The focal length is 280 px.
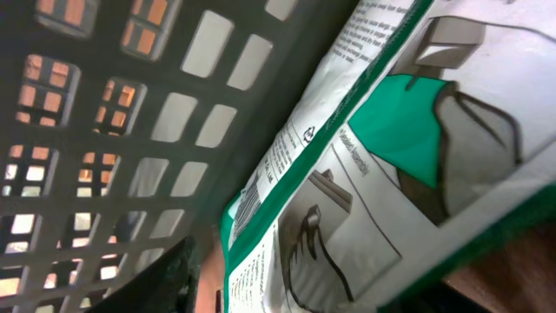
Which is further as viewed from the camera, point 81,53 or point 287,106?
point 287,106

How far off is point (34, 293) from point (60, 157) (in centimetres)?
8.8

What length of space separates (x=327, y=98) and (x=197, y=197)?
97 mm

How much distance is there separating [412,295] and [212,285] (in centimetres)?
19.2

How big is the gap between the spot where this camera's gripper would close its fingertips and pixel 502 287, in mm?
73

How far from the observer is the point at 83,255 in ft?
0.479

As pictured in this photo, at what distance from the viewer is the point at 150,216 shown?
157mm

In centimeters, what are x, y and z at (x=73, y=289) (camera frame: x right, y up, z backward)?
(-11.3, -7.5, -15.6)

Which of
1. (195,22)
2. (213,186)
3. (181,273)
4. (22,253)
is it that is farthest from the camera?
(213,186)

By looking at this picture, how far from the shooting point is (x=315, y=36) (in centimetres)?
13.7

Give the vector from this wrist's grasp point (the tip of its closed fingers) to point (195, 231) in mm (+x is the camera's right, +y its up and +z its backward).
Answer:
(-55, -17, -97)

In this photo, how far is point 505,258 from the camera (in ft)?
0.293

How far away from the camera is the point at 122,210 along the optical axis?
14.2 cm

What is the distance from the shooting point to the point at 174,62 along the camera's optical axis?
4.32 inches

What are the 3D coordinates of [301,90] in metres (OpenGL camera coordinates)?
(0.014, 0.035, -0.154)

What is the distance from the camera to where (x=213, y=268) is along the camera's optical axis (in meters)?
0.223

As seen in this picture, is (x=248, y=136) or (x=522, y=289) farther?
(x=248, y=136)

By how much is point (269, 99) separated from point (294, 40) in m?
0.032

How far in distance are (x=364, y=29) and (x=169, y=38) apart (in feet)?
0.268

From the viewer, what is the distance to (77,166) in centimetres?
11.5

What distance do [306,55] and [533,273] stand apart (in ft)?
0.394

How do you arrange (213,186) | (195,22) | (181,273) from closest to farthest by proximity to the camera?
(181,273), (195,22), (213,186)

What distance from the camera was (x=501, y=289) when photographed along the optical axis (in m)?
0.089

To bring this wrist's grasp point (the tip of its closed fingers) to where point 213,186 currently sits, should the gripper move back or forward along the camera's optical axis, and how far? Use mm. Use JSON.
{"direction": "forward", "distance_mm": 77}

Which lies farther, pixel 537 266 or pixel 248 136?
pixel 248 136

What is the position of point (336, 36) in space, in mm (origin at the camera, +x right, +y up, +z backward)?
(31, 59, -141)

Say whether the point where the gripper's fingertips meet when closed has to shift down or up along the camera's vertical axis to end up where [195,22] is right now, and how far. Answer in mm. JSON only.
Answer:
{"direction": "up", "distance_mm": 84}
